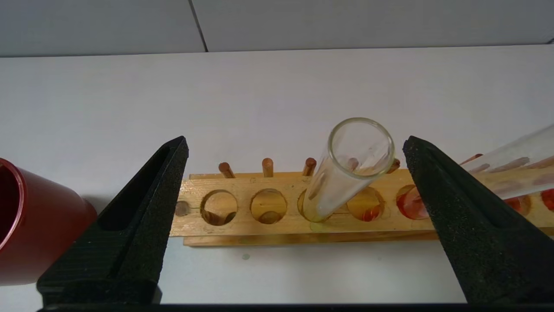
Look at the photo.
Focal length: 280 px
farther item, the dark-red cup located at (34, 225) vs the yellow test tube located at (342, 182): dark-red cup
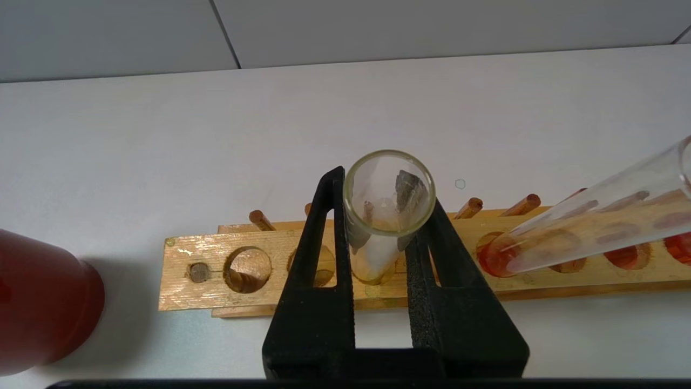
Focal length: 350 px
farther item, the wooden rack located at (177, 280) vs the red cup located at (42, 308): red cup
